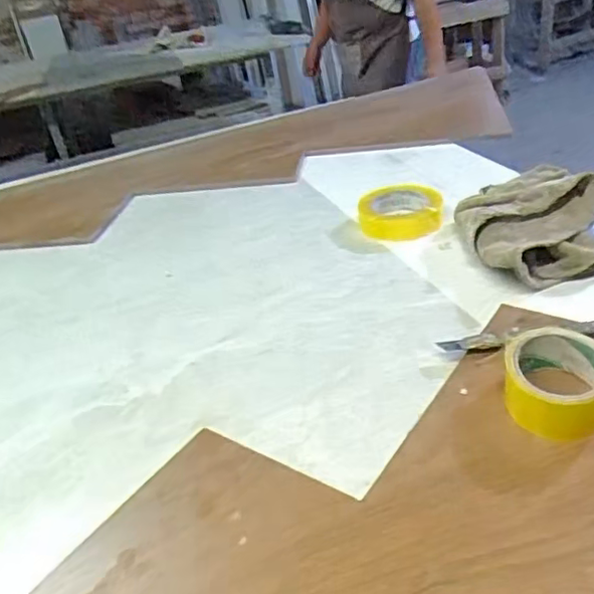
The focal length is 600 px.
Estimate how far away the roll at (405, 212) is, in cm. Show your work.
Endpoints: (357, 211), (444, 211)
Actual span ≈ 12.7 cm
Span in the image = 444 - 357 = 87 px
Distance from the camera = focal length · actual span / span in the image = 600 · 12.7 / 87 = 87.6 cm
